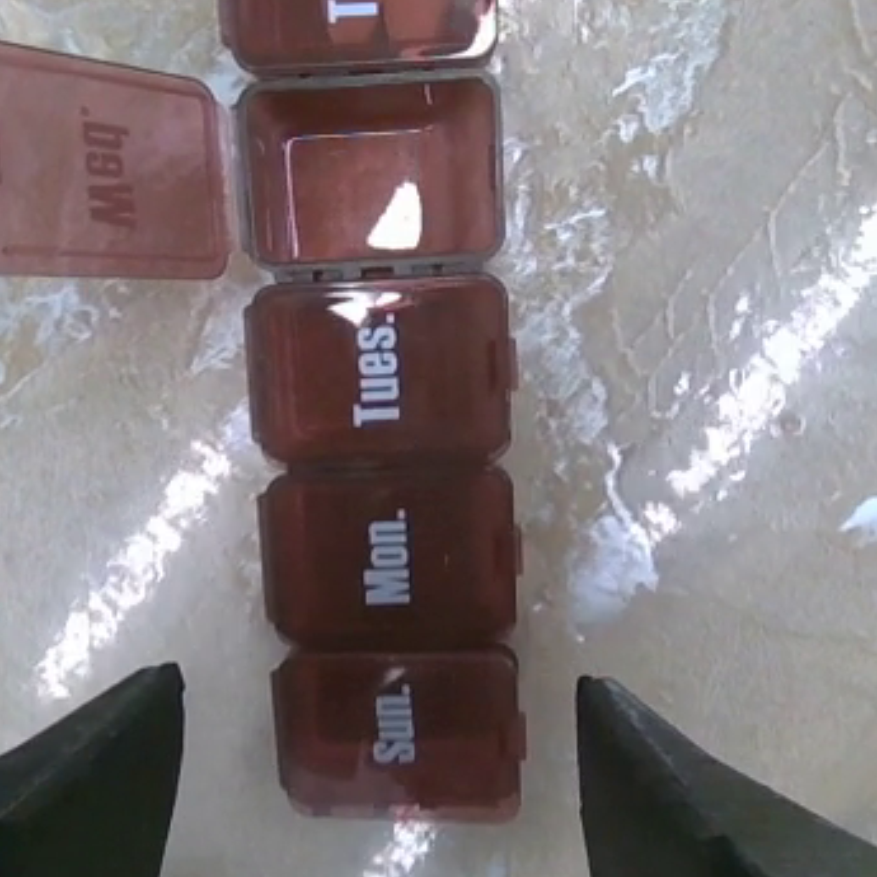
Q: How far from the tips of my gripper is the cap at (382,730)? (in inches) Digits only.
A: 0.4
